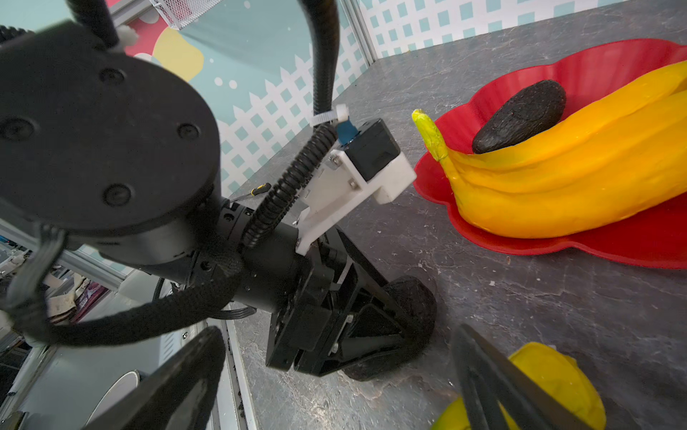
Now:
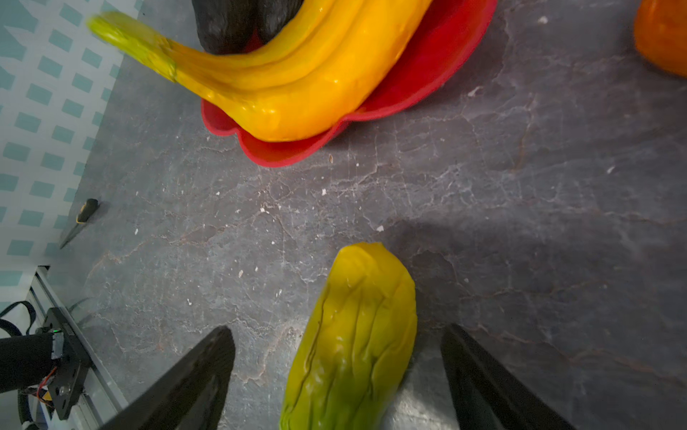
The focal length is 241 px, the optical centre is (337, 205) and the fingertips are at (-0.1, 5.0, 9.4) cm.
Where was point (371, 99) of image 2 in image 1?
[577, 236]
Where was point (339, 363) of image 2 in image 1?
out of view
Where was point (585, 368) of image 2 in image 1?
out of view
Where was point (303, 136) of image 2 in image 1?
[501, 234]
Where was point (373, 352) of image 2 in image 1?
out of view
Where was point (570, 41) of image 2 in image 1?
out of view
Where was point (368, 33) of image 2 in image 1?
[606, 191]
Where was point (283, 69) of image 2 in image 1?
[502, 180]
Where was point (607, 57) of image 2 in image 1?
out of view
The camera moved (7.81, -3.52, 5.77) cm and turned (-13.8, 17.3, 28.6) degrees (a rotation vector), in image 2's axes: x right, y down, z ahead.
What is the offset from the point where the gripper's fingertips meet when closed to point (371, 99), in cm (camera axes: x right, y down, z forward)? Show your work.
In image 1: (577, 236)
Lens distortion: small
Without the rotation = (577, 236) rotated by (13.8, -17.3, -28.6) degrees = (448, 95)
Disparity in x = 448 - 371 = 77 px
Pixels from centre = 448 - 337 = 111 px
Depth = (focal length · move right - pixels from centre · move ahead) / disparity = (241 · 7.81 - 111 · 5.77) / 77 = (1882.21 - 640.47) / 77 = 1241.74 / 77 = 16.1 cm
Right of the camera ≈ 2.3 cm
Down from the camera ≈ -6.7 cm
Offset = (right, down, depth) - fingertips = (2.3, -6.7, 16.1) - (-0.1, 5.0, 9.4) = (2.4, -11.7, 6.7) cm
Would closing now pinch that exact spot? no
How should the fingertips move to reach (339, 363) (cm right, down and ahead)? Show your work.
In image 1: out of view, so can't triangulate
Estimated depth ≈ 10.3 cm
Right of the camera ≈ 0.1 cm
Down from the camera ≈ 6.3 cm
Offset = (right, down, depth) - fingertips = (0.1, 6.3, 10.3) - (-0.1, 5.0, 9.4) = (0.2, 1.3, 0.9) cm
Would closing now pinch that exact spot? maybe
